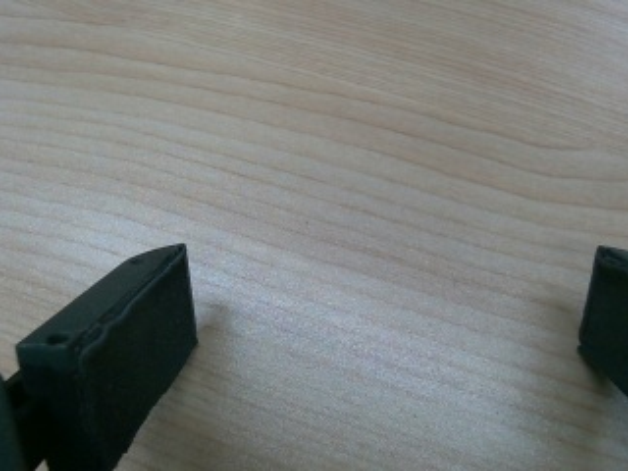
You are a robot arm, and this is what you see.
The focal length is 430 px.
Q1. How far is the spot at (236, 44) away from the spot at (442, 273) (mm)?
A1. About 103 millimetres apart.

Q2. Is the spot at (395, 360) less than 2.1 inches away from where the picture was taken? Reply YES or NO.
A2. NO

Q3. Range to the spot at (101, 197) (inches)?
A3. 4.8 inches or so.

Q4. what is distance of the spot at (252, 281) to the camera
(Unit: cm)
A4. I'd estimate 10.7 centimetres.

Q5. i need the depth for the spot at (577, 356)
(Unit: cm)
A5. 9.3 centimetres, roughly.

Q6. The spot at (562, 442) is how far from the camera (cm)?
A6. The spot at (562, 442) sits about 8.6 centimetres away.

